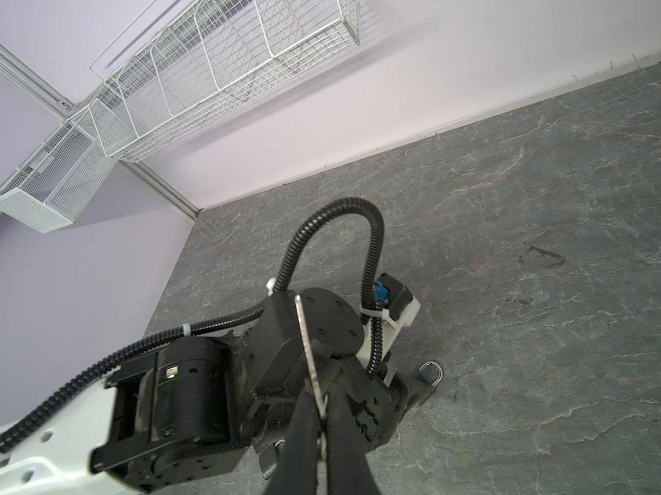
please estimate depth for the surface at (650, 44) 0.464 metres
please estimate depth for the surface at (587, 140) 0.442 metres
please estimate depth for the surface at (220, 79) 0.584 metres
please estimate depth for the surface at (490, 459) 0.320 metres
